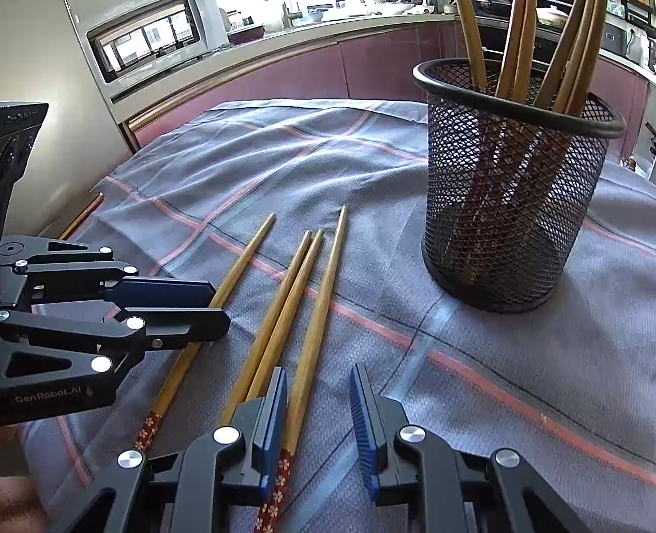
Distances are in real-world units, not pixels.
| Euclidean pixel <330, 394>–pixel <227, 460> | 6.3 cm |
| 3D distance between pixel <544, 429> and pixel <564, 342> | 4.5 cm |
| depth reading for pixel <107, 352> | 9.1 cm |
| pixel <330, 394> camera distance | 12.4 cm |
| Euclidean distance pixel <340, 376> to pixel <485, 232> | 8.5 cm |
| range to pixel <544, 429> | 9.3 cm |
